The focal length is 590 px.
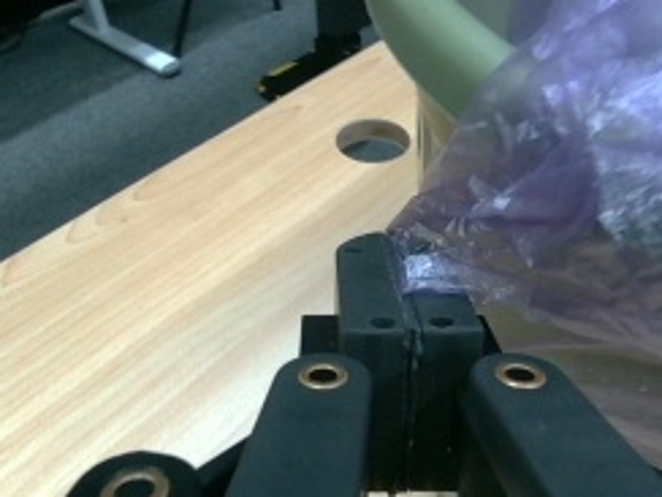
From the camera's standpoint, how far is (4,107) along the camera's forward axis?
1.642 metres

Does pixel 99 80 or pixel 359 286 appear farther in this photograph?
pixel 99 80

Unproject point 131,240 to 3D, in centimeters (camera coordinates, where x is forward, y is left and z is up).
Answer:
(34.0, 11.4, 0.4)

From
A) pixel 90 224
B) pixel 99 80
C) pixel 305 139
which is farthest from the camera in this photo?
pixel 99 80

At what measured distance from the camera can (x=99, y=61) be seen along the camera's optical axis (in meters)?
1.806

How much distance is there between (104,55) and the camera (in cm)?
182.2

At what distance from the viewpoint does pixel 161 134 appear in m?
1.543

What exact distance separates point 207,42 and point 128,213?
5.429 feet

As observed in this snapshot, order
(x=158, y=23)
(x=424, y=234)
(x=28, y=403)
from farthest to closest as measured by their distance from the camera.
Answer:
1. (x=158, y=23)
2. (x=28, y=403)
3. (x=424, y=234)

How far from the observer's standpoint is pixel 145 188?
0.372 m

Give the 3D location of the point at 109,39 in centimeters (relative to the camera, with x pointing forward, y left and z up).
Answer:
(181.9, 66.9, 63.2)

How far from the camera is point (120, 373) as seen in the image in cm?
27.7

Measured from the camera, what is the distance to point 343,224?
344 millimetres

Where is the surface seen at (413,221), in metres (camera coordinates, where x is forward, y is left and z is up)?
(0.100, -0.014, 0.005)

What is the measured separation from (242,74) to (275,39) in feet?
0.715

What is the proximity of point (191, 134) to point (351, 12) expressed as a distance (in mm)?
510

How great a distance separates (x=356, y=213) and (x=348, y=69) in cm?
16.7

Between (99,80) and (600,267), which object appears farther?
(99,80)

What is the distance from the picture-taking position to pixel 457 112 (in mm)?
90

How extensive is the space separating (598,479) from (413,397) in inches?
1.21

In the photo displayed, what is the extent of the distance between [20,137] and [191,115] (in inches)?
17.34

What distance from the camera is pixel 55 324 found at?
0.299 m

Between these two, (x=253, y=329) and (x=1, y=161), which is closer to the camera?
(x=253, y=329)
